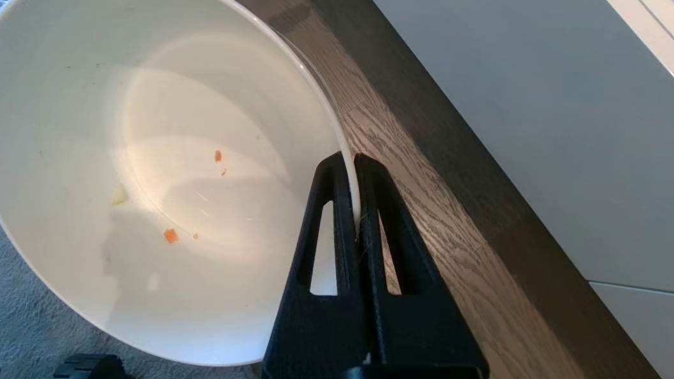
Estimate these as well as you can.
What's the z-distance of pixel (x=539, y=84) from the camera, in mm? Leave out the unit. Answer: 417
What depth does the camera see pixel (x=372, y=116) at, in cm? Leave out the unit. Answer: 71.4
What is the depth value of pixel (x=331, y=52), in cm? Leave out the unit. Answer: 73.2
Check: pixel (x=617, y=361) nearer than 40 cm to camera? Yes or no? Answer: no
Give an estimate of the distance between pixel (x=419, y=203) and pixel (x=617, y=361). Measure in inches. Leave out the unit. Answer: 15.4
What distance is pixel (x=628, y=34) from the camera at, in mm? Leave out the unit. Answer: 305
